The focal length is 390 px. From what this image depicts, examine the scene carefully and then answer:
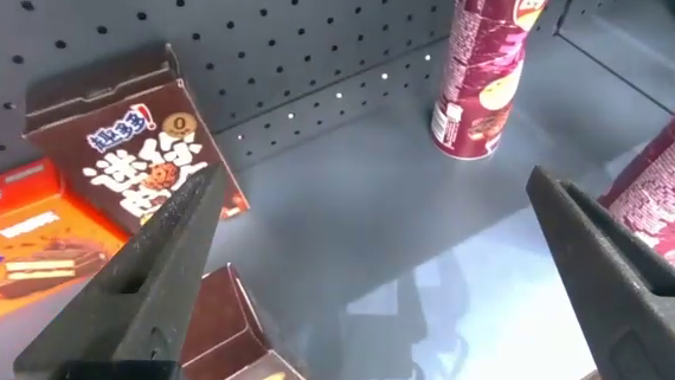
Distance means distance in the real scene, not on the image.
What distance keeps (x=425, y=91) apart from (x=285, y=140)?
0.157 metres

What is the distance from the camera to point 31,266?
11.25 inches

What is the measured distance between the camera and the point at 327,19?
1.002 ft

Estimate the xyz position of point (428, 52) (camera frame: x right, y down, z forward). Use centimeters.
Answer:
(8.8, -13.4, 38.1)

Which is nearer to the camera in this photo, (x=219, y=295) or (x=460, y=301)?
(x=219, y=295)

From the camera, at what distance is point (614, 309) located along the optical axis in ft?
0.256

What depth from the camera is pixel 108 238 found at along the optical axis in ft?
0.980

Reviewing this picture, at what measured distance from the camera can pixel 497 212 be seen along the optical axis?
32.6 centimetres

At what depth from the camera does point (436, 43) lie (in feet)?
1.237

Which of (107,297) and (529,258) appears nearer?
(107,297)

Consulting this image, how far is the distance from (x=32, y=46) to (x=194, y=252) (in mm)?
216

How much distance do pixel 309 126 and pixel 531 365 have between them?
267 millimetres

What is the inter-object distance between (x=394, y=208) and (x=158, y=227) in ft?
0.866

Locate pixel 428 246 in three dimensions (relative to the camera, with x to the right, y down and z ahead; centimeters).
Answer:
(7.3, 4.6, 31.3)

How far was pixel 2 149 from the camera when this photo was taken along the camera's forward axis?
260 millimetres

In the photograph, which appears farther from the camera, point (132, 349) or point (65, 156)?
point (65, 156)

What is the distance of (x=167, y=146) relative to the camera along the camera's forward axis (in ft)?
0.856
